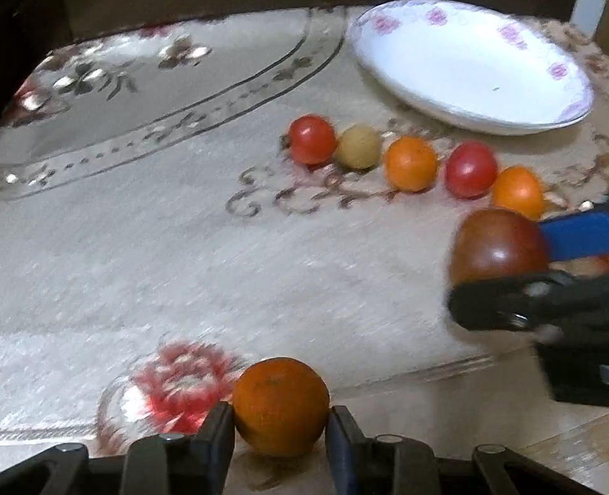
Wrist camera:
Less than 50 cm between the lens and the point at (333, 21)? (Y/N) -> Y
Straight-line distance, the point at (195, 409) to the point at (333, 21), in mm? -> Roughly 328 mm in a straight line.
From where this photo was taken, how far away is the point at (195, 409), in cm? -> I'd estimate 17.5 cm.
